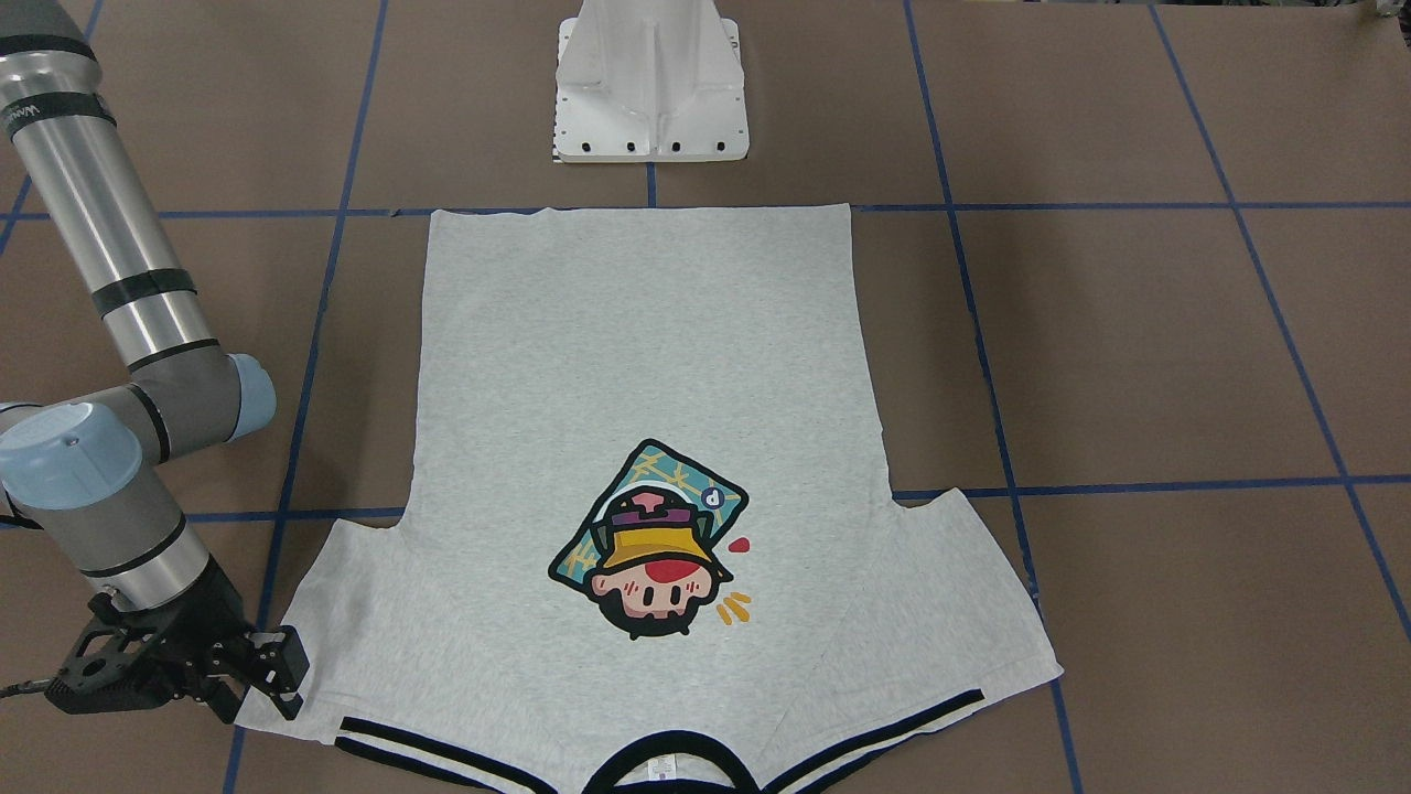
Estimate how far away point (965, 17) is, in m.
1.186
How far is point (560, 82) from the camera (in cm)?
106.2
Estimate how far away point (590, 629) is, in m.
0.775
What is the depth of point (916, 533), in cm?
82.5
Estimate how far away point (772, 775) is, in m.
0.722
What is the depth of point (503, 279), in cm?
93.2
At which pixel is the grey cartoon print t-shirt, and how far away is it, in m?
(650, 533), 0.816 m
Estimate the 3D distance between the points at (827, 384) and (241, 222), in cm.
76.5
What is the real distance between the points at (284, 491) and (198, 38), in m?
0.728
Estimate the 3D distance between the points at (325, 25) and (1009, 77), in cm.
101.1
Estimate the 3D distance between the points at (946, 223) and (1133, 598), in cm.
51.0
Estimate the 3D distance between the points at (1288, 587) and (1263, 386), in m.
0.247
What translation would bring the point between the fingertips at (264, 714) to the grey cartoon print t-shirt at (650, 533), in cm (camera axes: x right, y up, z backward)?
35.4, 15.1, -10.4
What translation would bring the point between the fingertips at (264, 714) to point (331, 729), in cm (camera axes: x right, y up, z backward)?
5.9, -1.8, -0.9
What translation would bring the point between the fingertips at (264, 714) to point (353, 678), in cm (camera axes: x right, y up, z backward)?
6.7, 2.0, -3.6
